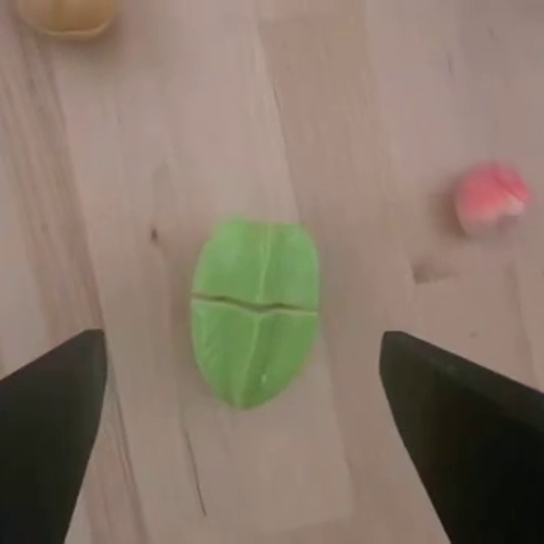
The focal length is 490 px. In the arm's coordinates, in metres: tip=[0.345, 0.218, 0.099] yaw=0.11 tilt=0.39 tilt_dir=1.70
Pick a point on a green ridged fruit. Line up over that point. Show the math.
Green ridged fruit: pixel (253, 309)
Where the gripper would land: (240, 325)
Error right in the image ≈ 0.005 m
Error up in the image ≈ 0.007 m
Image right, in the arm's axes = (cos(yaw), sin(yaw)) = (cos(0.11), sin(0.11)) = (0.994, 0.110)
Image up, in the arm's axes = (-sin(yaw), cos(yaw)) = (-0.110, 0.994)
Move = error right × image right + error up × image up = 0.005 × (0.994, 0.110) + 0.007 × (-0.110, 0.994) = (0.004, 0.008) m
New position = tip + move = (0.345, 0.218) + (0.004, 0.008) = (0.349, 0.226) m
Distance to move = √(0.004² + 0.008²) = 0.009 m
Lined up to begin with (within 0.02 m)? 0.009 < 0.02, so yes
